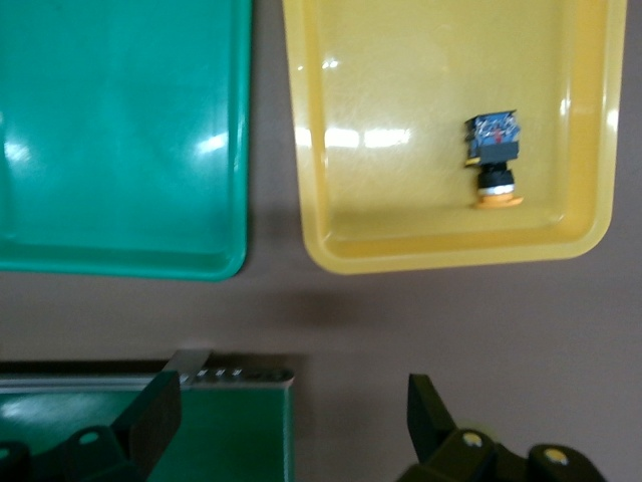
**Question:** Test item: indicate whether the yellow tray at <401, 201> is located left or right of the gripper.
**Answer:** right

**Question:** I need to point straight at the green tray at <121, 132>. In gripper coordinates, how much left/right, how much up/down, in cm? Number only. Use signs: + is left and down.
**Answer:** +16.7, -13.6

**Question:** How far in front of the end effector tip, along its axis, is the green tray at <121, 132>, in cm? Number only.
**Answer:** 19.9

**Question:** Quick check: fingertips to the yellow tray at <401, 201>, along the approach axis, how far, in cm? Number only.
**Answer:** 20.0

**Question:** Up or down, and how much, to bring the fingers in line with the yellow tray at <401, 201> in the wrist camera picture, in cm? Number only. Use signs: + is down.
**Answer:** -7.5

